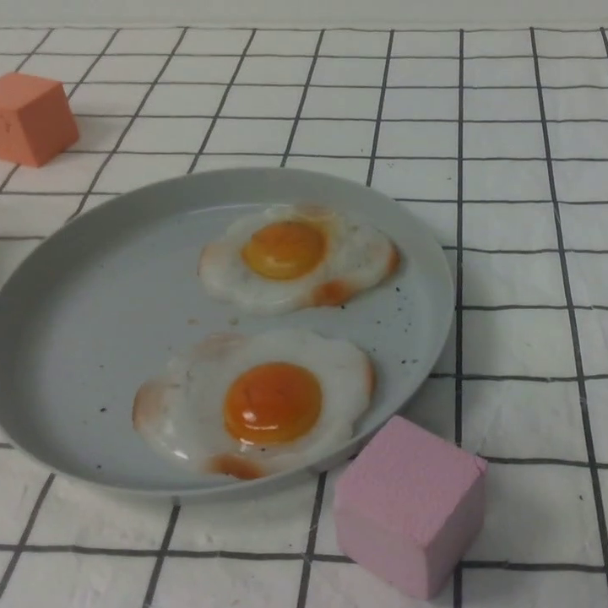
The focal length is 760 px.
How wide is the pink cube where the fingers would close on it? Use a full sentence.
Answer:
The pink cube has a width of 4.6 cm.
depth from camera for the grey plate seen at (100, 306)
Use a full sentence.
Answer:
The depth of the grey plate seen at (100, 306) is 33.1 cm.
Between the pink cube seen at (409, 507) and the grey plate seen at (100, 306), what's the distance? Use a full sentence.
Answer:
The direct distance between the pink cube seen at (409, 507) and the grey plate seen at (100, 306) works out to 18.3 cm.
Guess how far the pink cube is from the lens. Use a full sentence.
Answer:
In this image, the depth of the pink cube is roughly 22.1 cm.
